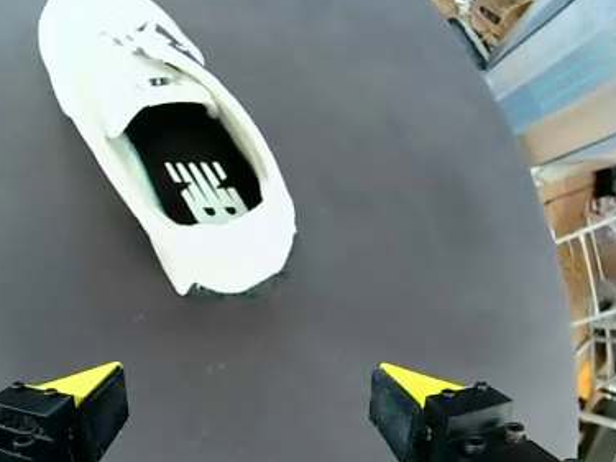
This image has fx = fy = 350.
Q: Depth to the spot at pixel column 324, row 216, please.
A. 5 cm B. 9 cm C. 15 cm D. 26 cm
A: D
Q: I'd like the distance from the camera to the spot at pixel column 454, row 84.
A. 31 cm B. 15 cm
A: A
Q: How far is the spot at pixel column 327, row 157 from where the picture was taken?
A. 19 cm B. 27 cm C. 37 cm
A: B
